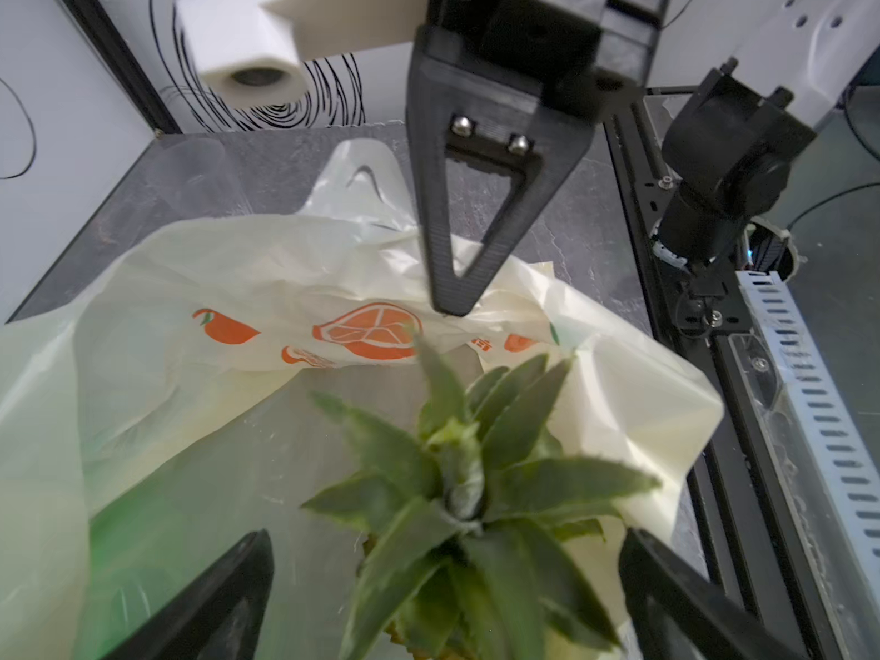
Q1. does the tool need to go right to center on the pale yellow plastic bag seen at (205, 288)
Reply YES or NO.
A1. NO

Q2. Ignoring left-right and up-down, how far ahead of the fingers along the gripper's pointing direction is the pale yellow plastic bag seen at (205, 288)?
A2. ~95 mm

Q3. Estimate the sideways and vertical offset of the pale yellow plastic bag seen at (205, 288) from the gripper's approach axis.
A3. left by 107 mm, up by 30 mm

